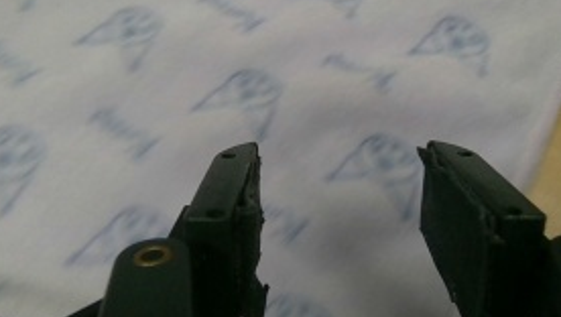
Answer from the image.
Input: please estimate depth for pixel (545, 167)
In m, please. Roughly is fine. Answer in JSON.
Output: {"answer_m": 0.15}
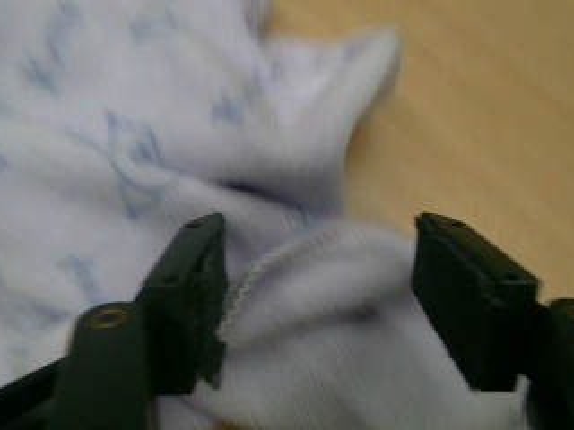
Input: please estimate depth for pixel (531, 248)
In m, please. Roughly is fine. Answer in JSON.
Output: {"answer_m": 0.17}
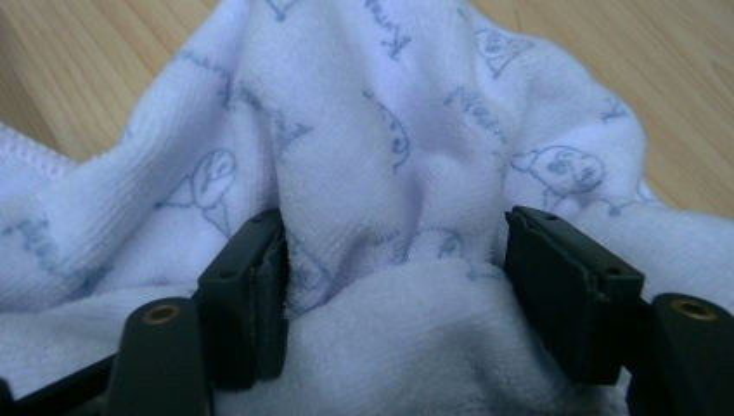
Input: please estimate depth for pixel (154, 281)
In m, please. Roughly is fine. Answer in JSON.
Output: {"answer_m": 0.10}
